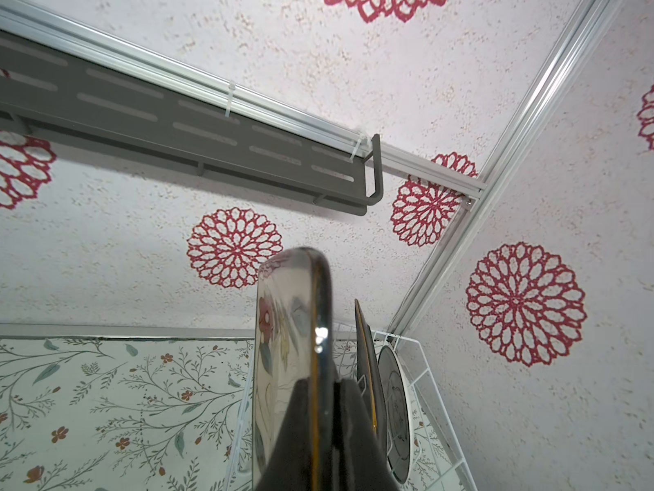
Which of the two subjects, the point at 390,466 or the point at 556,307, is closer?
the point at 390,466

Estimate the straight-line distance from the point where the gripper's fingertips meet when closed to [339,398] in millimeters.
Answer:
13

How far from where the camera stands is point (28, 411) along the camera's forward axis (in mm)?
362

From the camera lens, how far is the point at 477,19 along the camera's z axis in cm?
41.6

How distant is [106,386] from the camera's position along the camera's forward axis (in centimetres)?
41.6

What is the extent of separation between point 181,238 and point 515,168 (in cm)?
64.8

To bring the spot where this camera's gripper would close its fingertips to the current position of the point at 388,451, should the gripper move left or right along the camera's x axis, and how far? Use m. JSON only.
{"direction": "right", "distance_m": 0.097}

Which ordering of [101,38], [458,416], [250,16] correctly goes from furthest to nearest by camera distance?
1. [458,416]
2. [250,16]
3. [101,38]

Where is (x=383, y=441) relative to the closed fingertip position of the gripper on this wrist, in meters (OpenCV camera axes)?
(0.063, 0.152, 0.210)

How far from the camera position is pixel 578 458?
416mm

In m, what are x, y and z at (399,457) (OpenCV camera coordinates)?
(0.105, 0.287, 0.406)

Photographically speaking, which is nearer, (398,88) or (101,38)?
(101,38)

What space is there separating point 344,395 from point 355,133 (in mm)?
399

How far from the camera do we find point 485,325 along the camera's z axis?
570mm

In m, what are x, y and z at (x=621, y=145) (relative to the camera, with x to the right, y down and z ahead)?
(0.446, -0.142, 0.412)

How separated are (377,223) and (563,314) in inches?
13.63

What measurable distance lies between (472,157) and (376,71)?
274 mm

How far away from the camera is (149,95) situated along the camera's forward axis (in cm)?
31.6

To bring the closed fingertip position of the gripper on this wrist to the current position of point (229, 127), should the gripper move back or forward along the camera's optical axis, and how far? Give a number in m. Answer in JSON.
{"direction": "forward", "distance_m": 0.254}

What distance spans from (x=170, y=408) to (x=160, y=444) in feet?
0.154

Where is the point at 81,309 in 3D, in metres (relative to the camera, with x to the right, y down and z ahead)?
(-0.430, 0.105, 0.485)

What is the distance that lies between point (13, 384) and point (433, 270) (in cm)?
75.5

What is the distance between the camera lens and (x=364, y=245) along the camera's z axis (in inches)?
23.81

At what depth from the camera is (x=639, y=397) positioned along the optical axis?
36.8 centimetres

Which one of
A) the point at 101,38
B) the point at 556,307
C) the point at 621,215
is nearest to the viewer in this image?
the point at 101,38

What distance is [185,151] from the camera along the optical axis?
0.925 ft

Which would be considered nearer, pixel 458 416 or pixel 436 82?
pixel 436 82
